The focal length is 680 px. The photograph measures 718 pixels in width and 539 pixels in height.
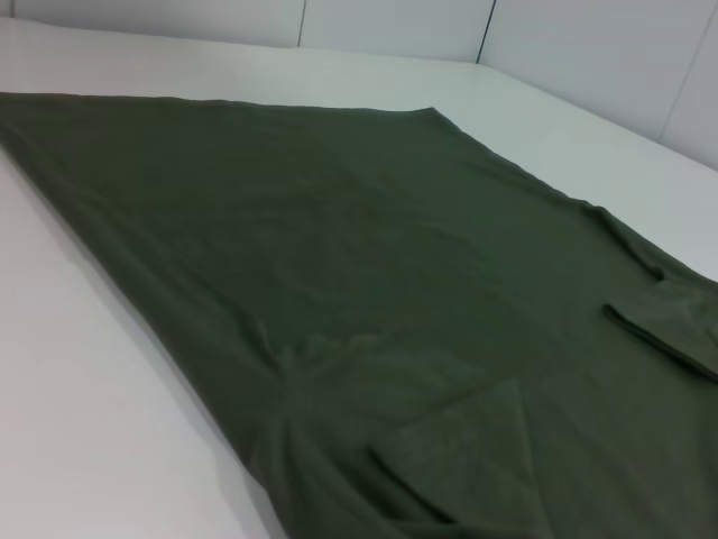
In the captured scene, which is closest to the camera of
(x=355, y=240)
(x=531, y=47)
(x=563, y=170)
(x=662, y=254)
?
(x=355, y=240)

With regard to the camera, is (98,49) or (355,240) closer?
(355,240)

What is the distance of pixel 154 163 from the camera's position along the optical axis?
1.777ft

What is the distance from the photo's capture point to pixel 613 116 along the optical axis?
1072 millimetres

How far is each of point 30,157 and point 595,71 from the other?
88.1cm

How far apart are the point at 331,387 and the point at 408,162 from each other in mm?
389

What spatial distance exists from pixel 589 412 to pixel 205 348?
20.5cm

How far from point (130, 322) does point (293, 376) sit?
9.1 centimetres

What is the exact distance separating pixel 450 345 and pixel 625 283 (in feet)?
0.669

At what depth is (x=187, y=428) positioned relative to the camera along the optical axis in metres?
0.297

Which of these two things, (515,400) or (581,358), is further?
(581,358)

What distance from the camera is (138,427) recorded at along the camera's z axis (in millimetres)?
292

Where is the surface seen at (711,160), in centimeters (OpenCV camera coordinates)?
(50.0, -15.8, 95.9)

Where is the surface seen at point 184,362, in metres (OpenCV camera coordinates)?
(-0.082, 0.043, 0.335)

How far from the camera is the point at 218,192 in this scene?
1.700 ft

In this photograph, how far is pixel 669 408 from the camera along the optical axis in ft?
1.277

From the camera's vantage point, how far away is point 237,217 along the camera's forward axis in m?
0.488

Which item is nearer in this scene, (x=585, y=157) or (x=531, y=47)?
(x=585, y=157)

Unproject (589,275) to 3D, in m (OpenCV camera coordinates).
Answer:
(0.182, 0.001, 0.528)

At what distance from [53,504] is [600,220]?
0.525 m

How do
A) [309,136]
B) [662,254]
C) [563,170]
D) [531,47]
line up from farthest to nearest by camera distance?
1. [531,47]
2. [563,170]
3. [309,136]
4. [662,254]

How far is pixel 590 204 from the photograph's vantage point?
0.661 meters

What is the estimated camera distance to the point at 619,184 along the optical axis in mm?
778
